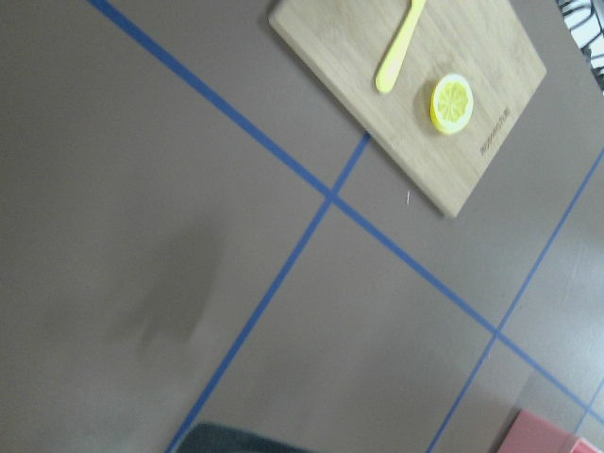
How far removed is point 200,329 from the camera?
45.2cm

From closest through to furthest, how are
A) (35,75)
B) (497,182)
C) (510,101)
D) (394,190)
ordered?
(35,75) → (394,190) → (510,101) → (497,182)

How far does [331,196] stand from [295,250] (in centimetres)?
7.3

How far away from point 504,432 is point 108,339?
2.265 feet

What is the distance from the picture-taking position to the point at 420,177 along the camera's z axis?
0.528 m

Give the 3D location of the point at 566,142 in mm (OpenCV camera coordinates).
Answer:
(405, -132, 672)

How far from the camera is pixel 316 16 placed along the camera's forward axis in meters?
0.421

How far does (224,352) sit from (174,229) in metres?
0.147

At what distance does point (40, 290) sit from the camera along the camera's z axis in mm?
375

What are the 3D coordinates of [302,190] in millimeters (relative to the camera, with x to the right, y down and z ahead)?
(0, -42, 473)

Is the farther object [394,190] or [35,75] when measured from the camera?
[394,190]

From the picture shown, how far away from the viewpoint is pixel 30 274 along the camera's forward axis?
0.369m

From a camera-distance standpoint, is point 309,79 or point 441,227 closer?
point 309,79

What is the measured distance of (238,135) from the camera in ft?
1.401

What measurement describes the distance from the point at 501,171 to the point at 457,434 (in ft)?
1.379

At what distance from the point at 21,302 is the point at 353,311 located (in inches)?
13.80

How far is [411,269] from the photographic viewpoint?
575 millimetres

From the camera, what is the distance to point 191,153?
410 mm

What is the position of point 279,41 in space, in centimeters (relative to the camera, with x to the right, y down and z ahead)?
(-2.2, -18.3, 42.6)

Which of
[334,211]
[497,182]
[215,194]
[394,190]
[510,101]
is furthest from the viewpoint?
[497,182]

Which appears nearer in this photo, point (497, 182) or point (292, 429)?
point (292, 429)

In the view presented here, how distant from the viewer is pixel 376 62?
18.21 inches

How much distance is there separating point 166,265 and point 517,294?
0.551m
